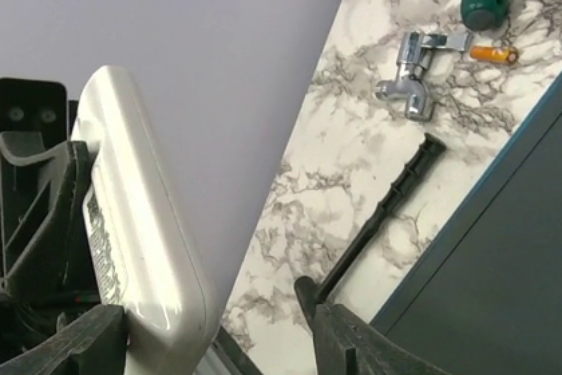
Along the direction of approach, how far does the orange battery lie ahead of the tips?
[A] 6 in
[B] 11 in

[B] 11 in

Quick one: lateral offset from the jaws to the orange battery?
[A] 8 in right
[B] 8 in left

[A] 8 in right

